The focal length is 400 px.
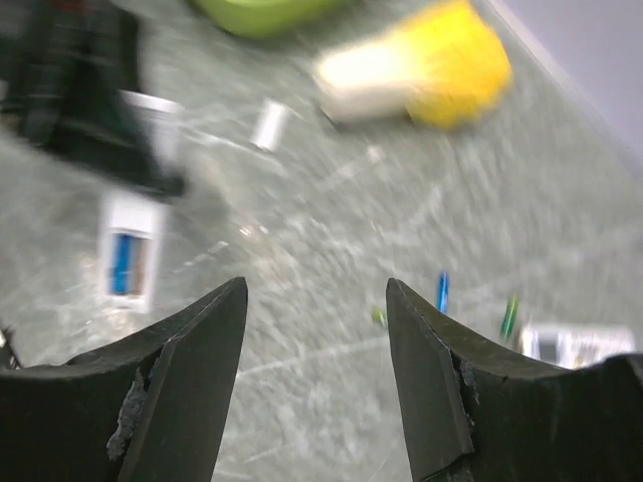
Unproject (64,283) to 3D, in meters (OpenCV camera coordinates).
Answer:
(-0.259, 0.044, 0.384)

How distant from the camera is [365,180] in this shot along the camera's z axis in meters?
0.460

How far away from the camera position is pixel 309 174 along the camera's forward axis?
0.453 meters

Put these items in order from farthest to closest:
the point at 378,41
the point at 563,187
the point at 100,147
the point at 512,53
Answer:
the point at 512,53 > the point at 563,187 > the point at 378,41 > the point at 100,147

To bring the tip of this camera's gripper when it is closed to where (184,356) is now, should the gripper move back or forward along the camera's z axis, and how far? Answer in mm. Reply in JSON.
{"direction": "back", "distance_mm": 62}

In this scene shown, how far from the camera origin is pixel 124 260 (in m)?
0.268

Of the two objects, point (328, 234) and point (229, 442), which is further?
point (328, 234)

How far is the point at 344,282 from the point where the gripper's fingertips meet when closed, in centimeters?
27.6

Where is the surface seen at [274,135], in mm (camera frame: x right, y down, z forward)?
(-63, -121, 460)

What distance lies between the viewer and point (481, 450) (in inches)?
2.44

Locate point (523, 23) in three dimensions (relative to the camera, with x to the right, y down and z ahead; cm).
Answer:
(28.1, -31.1, 56.4)

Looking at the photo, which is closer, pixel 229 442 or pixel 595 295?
pixel 229 442

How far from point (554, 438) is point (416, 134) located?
1.567 ft

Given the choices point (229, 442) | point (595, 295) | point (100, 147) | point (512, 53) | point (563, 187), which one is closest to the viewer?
point (100, 147)

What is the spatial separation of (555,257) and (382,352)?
24.2cm

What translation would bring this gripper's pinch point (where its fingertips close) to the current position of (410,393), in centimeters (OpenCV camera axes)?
(2.7, 2.3, -4.4)

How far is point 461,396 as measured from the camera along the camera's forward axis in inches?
2.57

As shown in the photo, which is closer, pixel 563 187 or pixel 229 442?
pixel 229 442

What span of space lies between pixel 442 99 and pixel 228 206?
26.3cm

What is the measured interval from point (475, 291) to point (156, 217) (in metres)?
0.339

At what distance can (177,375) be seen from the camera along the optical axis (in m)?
0.083

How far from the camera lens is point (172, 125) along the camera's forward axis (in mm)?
251

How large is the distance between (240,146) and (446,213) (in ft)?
0.822

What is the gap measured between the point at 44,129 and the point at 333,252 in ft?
0.909

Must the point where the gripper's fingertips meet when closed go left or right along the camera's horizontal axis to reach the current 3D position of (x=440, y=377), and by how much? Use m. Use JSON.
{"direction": "right", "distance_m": 0.027}

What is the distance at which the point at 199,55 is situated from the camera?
476mm

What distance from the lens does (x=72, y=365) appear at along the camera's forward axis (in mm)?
76
